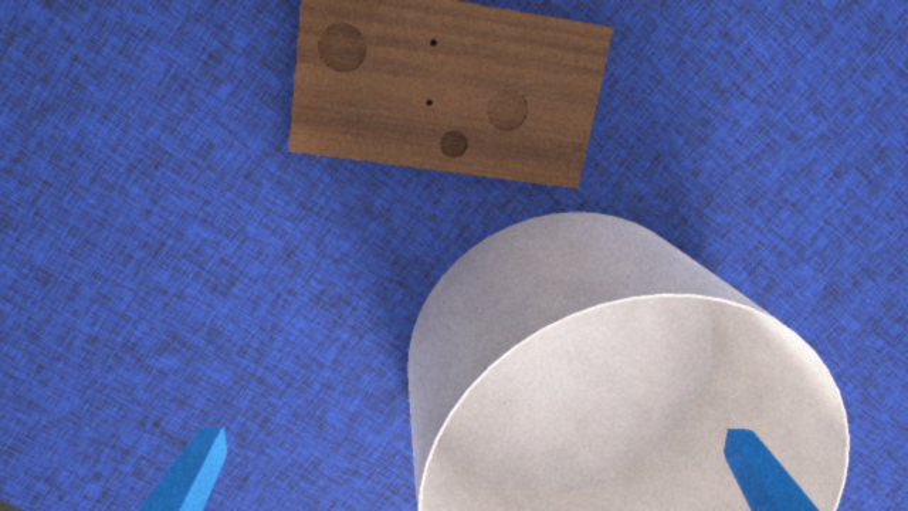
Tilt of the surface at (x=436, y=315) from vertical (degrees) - 2°
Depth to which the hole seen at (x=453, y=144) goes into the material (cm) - 0.8 centimeters
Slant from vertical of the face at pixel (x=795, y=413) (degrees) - 1°
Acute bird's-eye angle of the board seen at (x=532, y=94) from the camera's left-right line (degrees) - 9°
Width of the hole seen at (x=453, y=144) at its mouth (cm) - 1.8 centimeters
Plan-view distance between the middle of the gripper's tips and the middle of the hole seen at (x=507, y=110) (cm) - 7.4 centimeters
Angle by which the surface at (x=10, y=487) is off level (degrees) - 0°
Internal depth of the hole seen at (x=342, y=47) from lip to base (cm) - 0.6 centimeters
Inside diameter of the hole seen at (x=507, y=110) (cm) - 2.7 centimeters
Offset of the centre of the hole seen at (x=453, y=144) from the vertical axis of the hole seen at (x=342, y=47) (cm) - 9.2 centimeters
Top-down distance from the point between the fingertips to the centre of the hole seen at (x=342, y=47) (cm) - 6.2 centimeters
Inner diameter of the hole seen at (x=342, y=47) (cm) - 2.9 centimeters
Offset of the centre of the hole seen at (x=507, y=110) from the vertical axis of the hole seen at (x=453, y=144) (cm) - 4.1 centimeters
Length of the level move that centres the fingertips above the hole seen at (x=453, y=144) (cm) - 3.9 centimeters
